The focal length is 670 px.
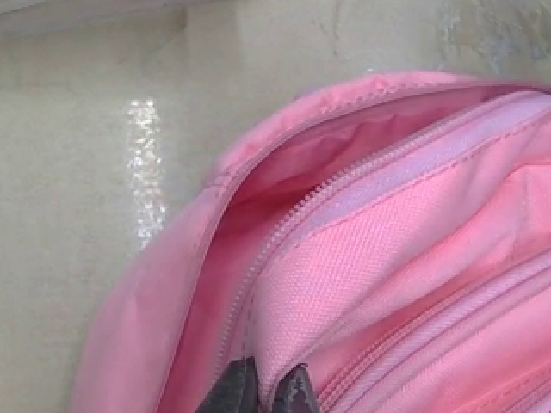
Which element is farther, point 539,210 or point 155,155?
point 155,155

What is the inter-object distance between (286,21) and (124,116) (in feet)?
0.32

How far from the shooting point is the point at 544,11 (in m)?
0.38

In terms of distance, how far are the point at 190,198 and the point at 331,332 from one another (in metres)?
0.20

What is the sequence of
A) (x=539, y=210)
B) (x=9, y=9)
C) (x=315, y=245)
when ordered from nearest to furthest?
(x=315, y=245) < (x=539, y=210) < (x=9, y=9)

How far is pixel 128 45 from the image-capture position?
352 millimetres

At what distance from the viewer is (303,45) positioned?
0.36 meters

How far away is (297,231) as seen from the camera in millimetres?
150

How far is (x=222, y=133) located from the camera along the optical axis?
0.34 m

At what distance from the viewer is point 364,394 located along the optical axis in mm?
148

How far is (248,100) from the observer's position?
35.0cm

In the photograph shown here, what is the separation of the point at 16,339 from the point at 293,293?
8.37 inches

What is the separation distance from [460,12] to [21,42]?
230 mm

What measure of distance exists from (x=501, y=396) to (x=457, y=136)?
0.07 metres

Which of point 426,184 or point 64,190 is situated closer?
point 426,184

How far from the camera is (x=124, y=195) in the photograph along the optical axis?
1.085ft

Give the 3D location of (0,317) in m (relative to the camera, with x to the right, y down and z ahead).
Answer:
(-0.127, 0.051, 0.311)

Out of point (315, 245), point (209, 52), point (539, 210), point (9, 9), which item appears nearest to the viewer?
point (315, 245)

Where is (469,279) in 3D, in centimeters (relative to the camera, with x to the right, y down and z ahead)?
(5.1, 1.9, 17.3)

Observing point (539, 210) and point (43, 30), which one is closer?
point (539, 210)

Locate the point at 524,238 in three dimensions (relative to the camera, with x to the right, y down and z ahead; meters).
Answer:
(0.070, 0.009, 0.186)

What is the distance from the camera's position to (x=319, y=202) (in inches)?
6.14

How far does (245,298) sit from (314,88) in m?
0.22
